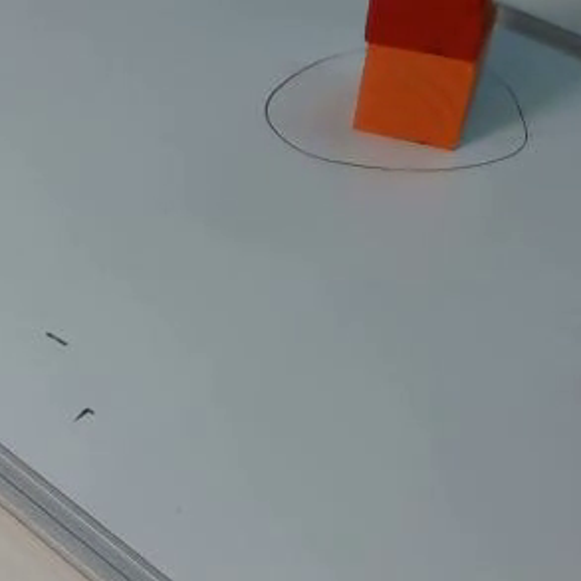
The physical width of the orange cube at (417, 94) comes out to 5cm.
